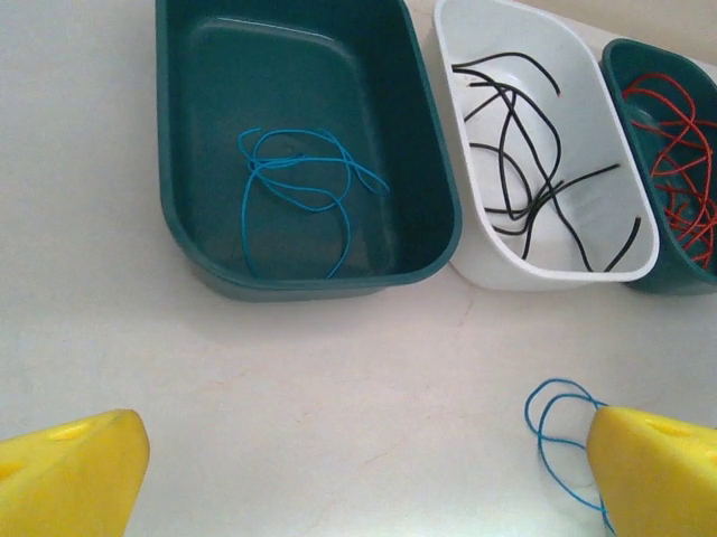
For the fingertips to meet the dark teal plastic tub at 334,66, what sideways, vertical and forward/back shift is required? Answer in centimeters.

left 2.4, up 6.5, forward 31.4

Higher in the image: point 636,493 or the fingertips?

the fingertips

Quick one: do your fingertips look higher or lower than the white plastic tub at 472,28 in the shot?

lower

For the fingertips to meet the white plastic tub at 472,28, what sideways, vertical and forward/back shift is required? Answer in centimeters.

right 9.3, up 9.5, forward 35.8

